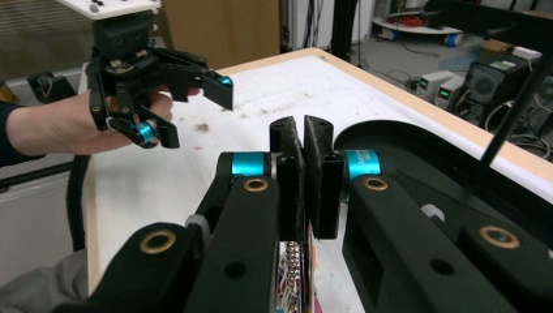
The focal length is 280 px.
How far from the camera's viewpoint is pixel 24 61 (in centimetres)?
185.2

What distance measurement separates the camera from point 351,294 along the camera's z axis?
10.10 inches

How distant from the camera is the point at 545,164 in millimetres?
396

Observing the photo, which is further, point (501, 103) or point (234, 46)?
point (234, 46)

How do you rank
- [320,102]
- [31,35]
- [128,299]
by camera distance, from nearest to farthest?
[128,299] → [320,102] → [31,35]

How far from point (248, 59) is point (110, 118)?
194.5 centimetres

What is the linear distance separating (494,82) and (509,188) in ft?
4.465

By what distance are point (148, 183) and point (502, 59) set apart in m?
1.753

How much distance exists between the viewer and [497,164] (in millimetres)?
396

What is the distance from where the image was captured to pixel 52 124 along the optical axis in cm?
28.6

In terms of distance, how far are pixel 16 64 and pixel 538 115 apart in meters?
3.046

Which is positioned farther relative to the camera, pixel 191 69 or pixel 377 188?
pixel 191 69

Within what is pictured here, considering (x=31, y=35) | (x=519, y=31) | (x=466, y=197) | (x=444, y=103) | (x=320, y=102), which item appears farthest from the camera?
(x=31, y=35)

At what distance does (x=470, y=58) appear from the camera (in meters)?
2.391

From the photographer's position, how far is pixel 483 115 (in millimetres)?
1446

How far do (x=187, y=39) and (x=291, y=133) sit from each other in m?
1.906

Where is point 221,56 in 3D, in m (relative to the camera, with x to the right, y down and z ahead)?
(-0.379, -0.682, 1.942)

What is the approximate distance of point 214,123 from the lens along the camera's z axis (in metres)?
0.487

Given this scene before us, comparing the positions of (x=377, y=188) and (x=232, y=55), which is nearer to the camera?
(x=377, y=188)

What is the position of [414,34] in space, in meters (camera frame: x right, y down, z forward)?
(1.429, -1.262, 2.926)

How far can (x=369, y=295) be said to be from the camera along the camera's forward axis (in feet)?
0.224

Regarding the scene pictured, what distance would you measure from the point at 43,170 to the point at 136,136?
1.542 m

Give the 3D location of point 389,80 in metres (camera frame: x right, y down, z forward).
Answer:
(0.843, -0.567, 2.111)
